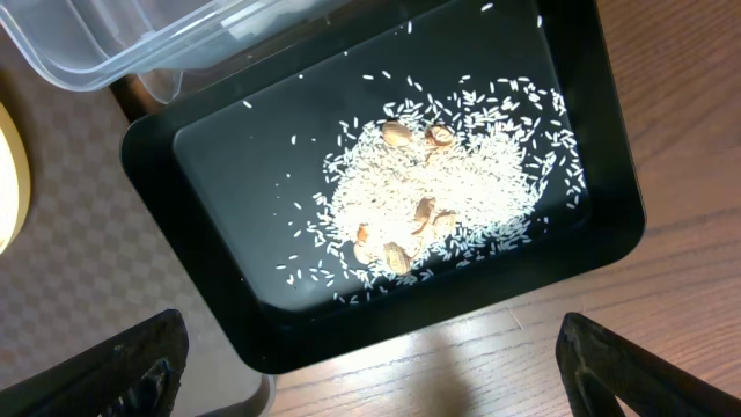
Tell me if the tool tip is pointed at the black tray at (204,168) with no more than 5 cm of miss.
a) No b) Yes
a)
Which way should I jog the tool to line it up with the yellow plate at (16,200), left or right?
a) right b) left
b)
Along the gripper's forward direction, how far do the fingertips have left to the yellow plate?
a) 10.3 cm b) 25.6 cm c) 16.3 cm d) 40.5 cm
c)
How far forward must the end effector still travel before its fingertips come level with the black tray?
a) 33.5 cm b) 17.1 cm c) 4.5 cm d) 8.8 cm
b)
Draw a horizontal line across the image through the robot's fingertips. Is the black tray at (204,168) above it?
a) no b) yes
b)
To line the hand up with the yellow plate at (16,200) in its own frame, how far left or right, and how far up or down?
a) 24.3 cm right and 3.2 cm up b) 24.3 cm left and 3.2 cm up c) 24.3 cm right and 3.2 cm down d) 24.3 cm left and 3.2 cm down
d)
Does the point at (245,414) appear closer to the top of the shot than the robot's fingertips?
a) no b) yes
a)
